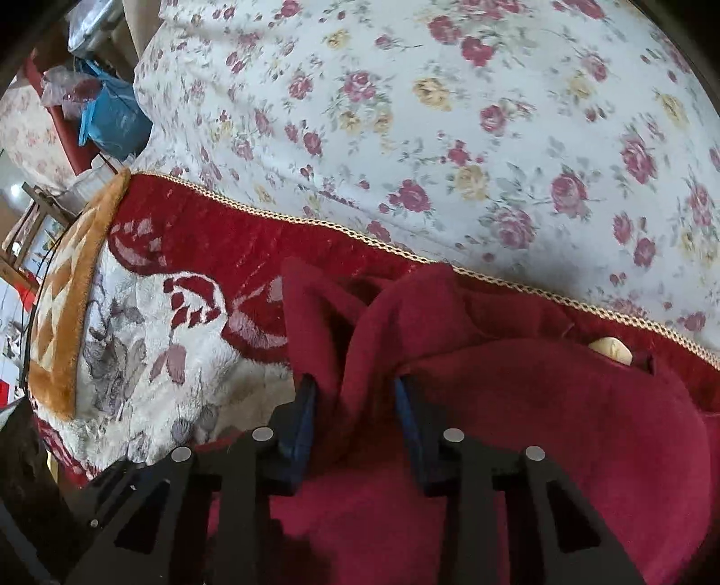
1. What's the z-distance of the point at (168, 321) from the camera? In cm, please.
~27.4 cm.
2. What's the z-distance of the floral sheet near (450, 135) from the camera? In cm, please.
~14.4 cm.
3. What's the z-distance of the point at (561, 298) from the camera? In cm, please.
~16.4 cm.
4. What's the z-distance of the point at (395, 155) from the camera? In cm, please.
~17.3 cm.
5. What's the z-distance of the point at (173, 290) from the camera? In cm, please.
~28.5 cm.
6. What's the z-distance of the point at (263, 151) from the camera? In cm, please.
~23.2 cm.
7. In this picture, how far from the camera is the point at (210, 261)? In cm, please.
~28.5 cm.
